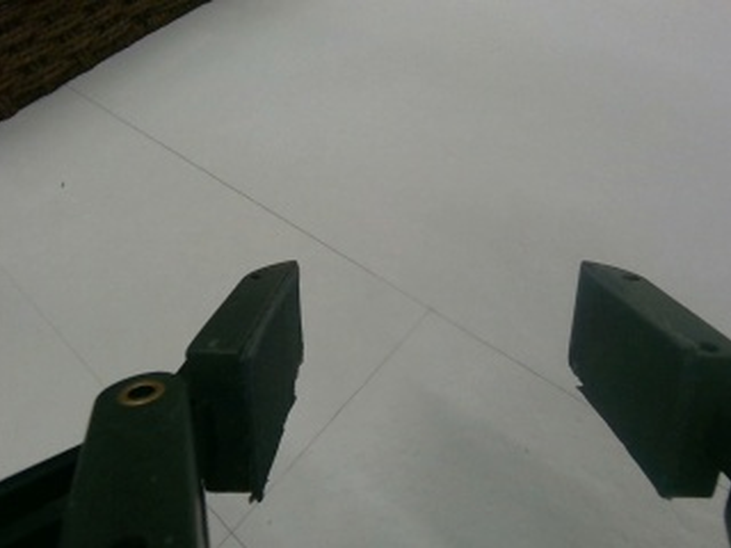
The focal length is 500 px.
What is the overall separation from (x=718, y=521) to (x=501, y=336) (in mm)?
75

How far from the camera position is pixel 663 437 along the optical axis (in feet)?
0.23

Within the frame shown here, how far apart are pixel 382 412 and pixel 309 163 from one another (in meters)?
0.13

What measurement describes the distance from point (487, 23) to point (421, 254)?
172mm

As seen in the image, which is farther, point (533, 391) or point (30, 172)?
point (30, 172)

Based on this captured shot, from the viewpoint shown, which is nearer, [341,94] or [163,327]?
[163,327]

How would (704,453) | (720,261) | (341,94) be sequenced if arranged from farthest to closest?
(341,94)
(720,261)
(704,453)

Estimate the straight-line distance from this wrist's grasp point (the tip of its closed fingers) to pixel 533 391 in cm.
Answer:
6.1

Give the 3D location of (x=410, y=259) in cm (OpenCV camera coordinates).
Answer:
(1.7, -0.6, 18.9)

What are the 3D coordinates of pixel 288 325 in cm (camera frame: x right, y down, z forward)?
(-1.3, 0.9, 8.8)

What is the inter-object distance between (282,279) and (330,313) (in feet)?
0.30

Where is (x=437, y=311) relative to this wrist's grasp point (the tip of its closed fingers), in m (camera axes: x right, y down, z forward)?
(0.010, 0.007, 0.061)

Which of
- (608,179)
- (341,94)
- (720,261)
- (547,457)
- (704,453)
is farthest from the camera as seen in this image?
(341,94)

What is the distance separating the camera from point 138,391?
66 mm

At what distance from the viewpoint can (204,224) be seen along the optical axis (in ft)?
0.72

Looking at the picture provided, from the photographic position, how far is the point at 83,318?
19.9 centimetres

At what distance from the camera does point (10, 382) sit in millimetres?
187

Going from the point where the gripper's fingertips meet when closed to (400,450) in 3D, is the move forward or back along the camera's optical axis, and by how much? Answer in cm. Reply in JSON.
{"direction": "forward", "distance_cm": 3.5}

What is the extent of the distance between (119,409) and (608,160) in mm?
202

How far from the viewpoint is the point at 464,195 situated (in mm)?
204

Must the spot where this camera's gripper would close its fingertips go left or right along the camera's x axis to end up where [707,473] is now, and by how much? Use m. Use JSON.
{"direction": "right", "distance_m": 0.035}

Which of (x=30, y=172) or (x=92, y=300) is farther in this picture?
(x=30, y=172)

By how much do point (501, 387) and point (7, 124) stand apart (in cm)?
31.2

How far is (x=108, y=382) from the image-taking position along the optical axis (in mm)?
179

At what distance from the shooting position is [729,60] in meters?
0.23

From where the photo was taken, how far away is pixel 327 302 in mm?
184

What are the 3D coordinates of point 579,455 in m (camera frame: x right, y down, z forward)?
(0.060, 0.051, 0.137)
